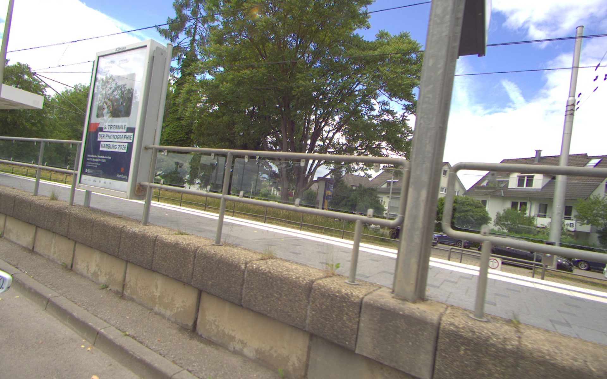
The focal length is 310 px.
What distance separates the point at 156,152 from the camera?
11.9ft

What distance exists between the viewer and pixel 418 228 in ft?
6.65

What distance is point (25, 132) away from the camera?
3845 centimetres

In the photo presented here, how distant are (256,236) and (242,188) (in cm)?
2648

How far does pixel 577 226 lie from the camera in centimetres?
2910

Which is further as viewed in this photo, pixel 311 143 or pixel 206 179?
pixel 206 179

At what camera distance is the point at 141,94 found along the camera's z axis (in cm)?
366

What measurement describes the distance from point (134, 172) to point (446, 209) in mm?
3386

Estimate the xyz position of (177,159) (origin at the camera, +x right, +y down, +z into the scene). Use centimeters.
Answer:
(-1090, -313, 2675)

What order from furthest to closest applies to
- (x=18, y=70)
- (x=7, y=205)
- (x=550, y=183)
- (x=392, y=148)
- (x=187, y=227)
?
(x=18, y=70), (x=550, y=183), (x=392, y=148), (x=7, y=205), (x=187, y=227)

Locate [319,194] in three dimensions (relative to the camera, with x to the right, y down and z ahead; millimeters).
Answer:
(1305, -286, 27864)

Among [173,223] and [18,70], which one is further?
[18,70]

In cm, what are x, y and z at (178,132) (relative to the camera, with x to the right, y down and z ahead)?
(-1064, -529, 2630)

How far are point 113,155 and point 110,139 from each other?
0.25m

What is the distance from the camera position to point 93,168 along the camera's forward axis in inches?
163

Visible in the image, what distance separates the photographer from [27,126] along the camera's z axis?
42598 mm

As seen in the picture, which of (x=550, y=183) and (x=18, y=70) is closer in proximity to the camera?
(x=550, y=183)

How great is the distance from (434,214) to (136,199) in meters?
3.31

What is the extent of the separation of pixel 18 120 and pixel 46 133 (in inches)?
397

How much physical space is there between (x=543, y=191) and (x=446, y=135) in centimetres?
3961

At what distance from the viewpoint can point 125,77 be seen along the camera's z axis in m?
3.93

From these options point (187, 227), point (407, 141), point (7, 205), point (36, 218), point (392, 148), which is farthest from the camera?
point (392, 148)

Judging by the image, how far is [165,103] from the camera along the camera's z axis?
3.78m
